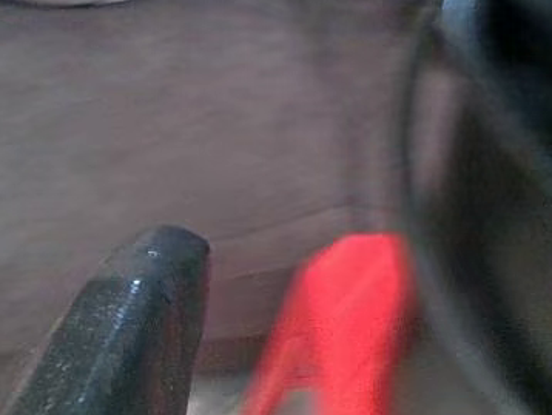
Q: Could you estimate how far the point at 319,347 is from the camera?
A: 466 mm
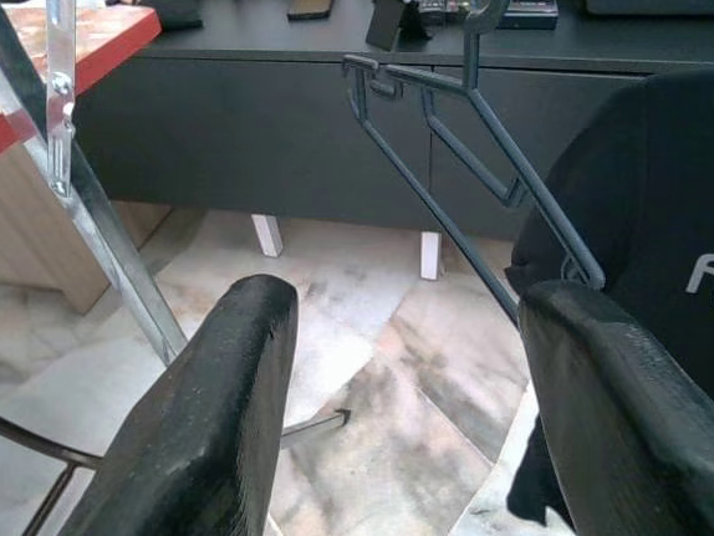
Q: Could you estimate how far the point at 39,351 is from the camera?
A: 1067 mm
